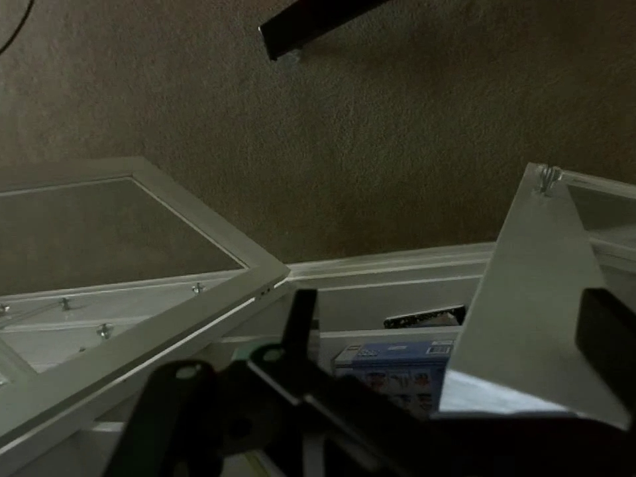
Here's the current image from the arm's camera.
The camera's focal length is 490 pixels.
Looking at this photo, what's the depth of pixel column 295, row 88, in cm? About 119.9 cm.
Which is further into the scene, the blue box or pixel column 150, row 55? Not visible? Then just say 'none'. Pixel column 150, row 55.
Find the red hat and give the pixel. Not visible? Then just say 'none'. none
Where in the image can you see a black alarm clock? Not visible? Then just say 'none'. none
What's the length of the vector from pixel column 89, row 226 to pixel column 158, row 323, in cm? About 89.6 cm.
